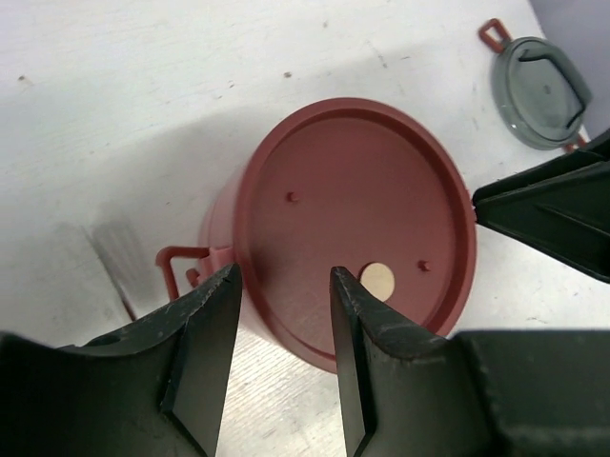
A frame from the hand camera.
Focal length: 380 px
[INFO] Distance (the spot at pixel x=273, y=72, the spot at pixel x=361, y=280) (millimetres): 230
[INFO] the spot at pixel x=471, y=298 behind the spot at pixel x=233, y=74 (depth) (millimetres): 64
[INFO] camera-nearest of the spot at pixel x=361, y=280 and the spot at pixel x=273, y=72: spot at pixel x=361, y=280
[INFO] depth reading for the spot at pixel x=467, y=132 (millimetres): 418
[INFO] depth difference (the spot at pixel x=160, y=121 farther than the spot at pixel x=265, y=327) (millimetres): 129
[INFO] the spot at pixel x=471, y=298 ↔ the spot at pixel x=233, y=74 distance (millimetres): 321
